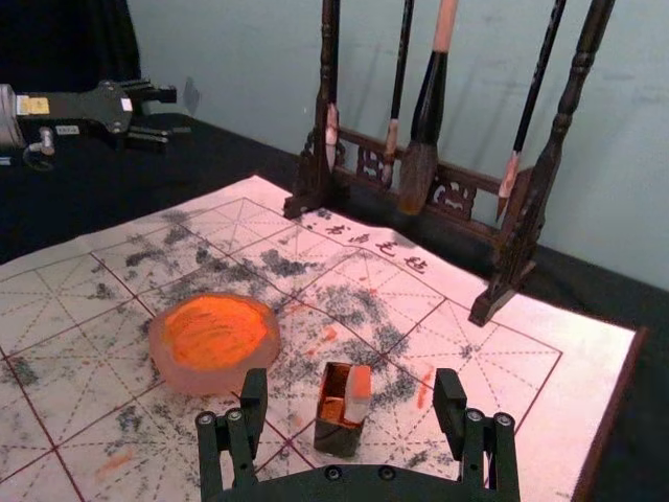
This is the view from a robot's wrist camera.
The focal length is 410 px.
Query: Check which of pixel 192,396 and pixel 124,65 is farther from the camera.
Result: pixel 124,65
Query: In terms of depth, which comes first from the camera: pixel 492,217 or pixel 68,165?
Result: pixel 492,217
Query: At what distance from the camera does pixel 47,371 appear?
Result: approx. 11.4 in
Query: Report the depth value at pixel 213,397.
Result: approx. 10.9 in
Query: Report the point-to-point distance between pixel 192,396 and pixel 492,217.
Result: approx. 14.4 in
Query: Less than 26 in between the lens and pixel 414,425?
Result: yes
